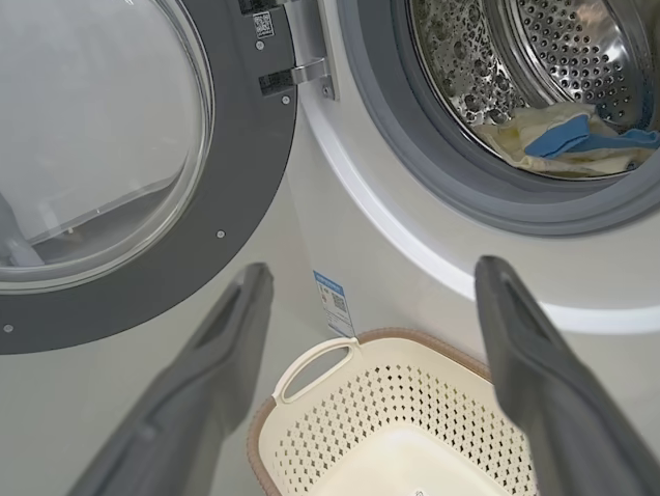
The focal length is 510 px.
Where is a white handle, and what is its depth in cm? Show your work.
Position in the image: (337, 343)
Endpoints: (273, 395), (353, 338)
Apparent size = sqrt((353 - 273)^2 + (395 - 338)^2) = 98 px
Actual size ≈ 10.3 cm
Depth = focal length * actual size / apparent size = 510 * 10.3 / 98 = 53.6 cm
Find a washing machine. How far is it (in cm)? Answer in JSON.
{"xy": [350, 17], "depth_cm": 45.0}
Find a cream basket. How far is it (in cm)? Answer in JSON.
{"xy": [388, 432], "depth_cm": 61.3}
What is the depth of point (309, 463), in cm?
55.8
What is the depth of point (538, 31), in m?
0.650
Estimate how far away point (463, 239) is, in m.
0.482
